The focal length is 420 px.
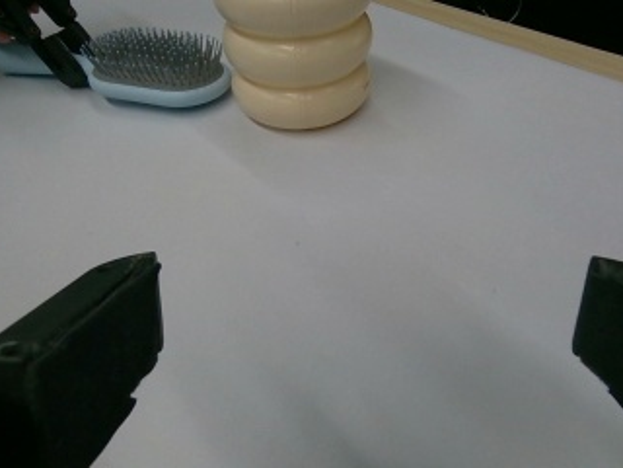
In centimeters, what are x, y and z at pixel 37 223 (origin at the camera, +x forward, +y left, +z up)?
(25.9, 16.5, 0.6)

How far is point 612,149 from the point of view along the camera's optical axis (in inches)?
10.56

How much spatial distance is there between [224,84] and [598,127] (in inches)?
10.74

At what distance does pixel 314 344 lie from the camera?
191 millimetres

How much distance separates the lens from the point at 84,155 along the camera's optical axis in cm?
30.3

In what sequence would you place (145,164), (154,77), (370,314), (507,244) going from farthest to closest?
(154,77) → (145,164) → (507,244) → (370,314)

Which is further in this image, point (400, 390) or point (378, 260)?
point (378, 260)

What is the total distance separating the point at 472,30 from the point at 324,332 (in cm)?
40.3

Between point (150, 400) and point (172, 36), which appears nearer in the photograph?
point (150, 400)

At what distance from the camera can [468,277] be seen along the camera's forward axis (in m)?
0.209

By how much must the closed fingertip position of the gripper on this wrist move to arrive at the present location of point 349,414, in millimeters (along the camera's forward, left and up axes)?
(57, -3, -66)

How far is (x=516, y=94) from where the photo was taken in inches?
12.59

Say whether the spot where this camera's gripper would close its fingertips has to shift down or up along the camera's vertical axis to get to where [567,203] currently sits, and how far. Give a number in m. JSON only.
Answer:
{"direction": "up", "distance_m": 0.024}

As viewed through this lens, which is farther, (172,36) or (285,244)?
(172,36)

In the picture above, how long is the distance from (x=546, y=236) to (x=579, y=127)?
0.378 feet

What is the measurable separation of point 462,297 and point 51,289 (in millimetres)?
209

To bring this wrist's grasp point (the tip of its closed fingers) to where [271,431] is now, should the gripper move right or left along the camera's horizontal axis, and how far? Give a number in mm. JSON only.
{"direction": "left", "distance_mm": 28}

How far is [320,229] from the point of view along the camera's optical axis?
239mm

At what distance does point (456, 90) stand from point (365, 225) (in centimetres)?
16.4

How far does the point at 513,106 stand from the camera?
30.9 centimetres

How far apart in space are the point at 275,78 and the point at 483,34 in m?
0.291

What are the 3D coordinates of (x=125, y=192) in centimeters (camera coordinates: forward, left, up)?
(27.3, 11.8, 2.7)

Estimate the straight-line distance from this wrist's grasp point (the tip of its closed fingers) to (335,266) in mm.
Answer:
109

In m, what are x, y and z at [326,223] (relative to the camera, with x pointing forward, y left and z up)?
(0.242, -0.009, 0.006)

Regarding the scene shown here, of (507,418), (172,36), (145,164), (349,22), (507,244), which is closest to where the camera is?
(507,418)

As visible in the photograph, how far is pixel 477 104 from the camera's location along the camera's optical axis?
314mm

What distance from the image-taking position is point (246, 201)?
0.848 ft
